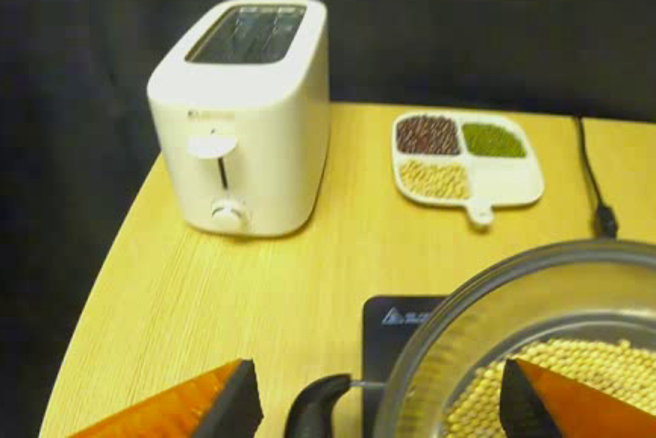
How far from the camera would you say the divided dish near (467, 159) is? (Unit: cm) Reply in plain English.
The divided dish near (467, 159) sits 50.0 cm from the camera.
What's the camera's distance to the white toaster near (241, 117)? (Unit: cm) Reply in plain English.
The white toaster near (241, 117) is at a depth of 33.1 cm.
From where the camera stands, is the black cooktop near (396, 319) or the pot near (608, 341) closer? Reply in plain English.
Between the black cooktop near (396, 319) and the pot near (608, 341), the one that comes first in depth is the pot.
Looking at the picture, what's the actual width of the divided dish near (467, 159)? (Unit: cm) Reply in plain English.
The true width of the divided dish near (467, 159) is 15.8 cm.
